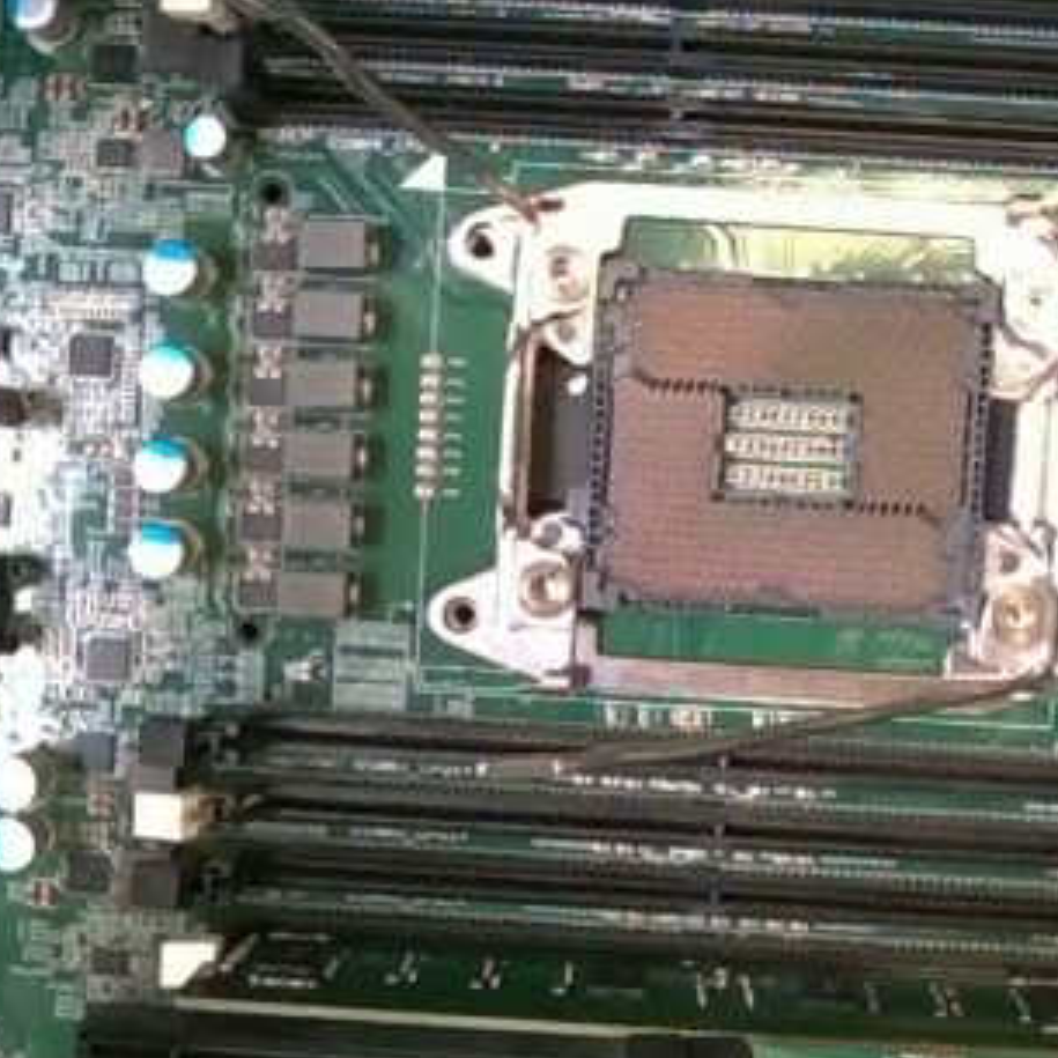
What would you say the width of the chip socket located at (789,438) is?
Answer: approximately 5.7 cm
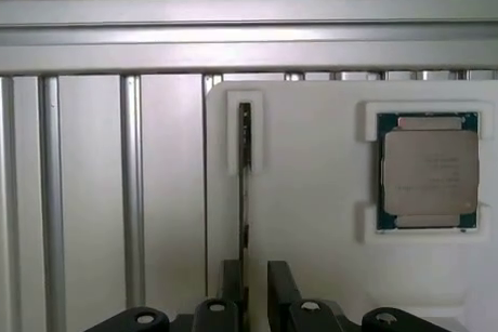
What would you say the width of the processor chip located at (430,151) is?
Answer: approximately 4.3 cm
